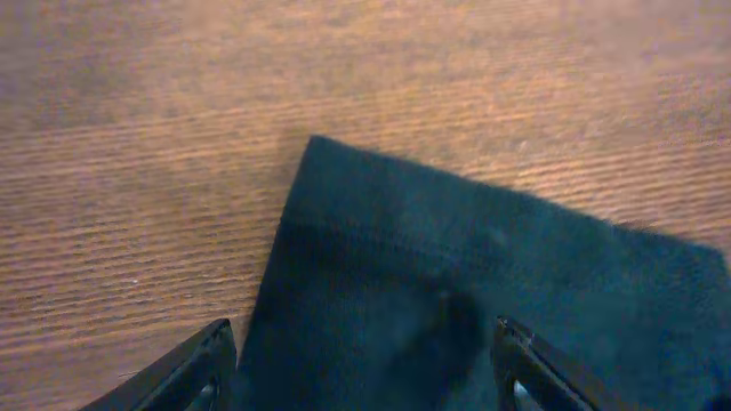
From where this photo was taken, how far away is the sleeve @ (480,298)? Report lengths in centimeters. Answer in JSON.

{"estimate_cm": 10.8}

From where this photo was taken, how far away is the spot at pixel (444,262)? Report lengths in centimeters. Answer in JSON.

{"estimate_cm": 10.9}

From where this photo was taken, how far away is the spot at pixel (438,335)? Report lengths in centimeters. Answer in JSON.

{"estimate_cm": 10.6}

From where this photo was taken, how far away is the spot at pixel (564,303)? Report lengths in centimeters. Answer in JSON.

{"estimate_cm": 10.9}

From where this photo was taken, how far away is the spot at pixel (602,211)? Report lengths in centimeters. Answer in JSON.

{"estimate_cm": 11.4}

